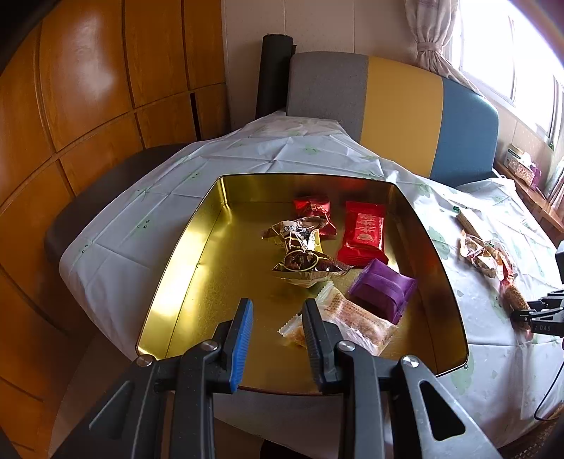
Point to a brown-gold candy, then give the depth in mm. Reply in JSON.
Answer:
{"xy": [299, 254], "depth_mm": 203}

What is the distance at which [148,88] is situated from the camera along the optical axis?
2.055 feet

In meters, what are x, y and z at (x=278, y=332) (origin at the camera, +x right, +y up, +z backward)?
(0.001, -0.082, -0.196)

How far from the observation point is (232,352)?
0.073 m

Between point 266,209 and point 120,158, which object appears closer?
point 266,209

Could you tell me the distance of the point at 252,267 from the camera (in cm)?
25.3

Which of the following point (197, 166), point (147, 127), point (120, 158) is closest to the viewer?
point (197, 166)

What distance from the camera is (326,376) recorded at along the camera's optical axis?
0.065m

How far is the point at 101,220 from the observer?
13.59 inches

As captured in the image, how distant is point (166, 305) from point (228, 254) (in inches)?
4.16

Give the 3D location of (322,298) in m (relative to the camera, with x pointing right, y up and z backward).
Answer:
(0.043, -0.049, -0.201)

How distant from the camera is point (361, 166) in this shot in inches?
17.03

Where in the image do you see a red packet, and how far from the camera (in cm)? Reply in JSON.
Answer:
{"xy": [363, 234], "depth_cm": 25.1}

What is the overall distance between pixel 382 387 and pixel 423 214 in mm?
352

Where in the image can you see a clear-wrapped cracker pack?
(356, 321)

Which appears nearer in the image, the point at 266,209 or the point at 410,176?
the point at 266,209

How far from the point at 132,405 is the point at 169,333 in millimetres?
161

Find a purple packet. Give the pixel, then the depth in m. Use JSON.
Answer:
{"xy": [381, 290], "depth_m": 0.183}

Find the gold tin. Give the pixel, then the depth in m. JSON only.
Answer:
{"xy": [183, 248], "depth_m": 0.225}

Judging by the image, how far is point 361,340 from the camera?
156 mm

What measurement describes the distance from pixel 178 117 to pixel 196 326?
1.077m

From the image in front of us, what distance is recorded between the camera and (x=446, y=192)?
0.384 metres
